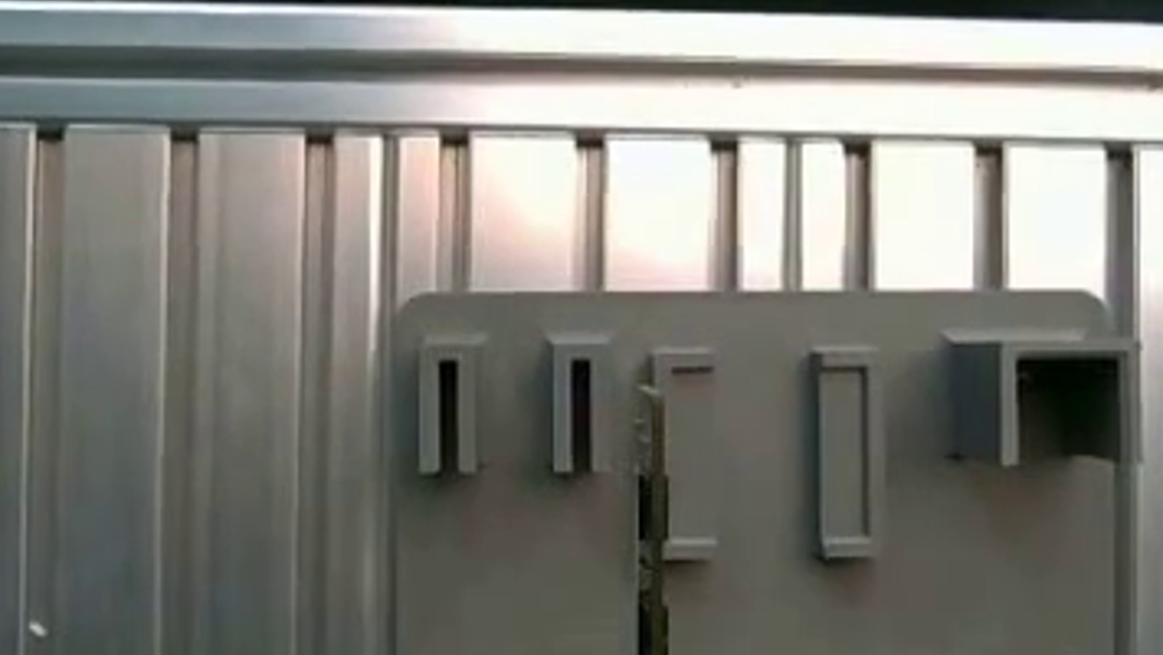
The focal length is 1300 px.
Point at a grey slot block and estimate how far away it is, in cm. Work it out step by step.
Position in the image: (846, 371)
Edge pixels: (847, 348), (851, 557)
Apparent size = sqrt((851 - 847)^2 + (557 - 348)^2) = 209 px
True size ≈ 5.8 cm
Distance from the camera = focal length * true size / apparent size = 1300 * 5.8 / 209 = 36.1 cm
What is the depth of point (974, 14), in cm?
120.9
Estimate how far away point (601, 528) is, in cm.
37.2
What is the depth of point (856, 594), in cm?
37.4
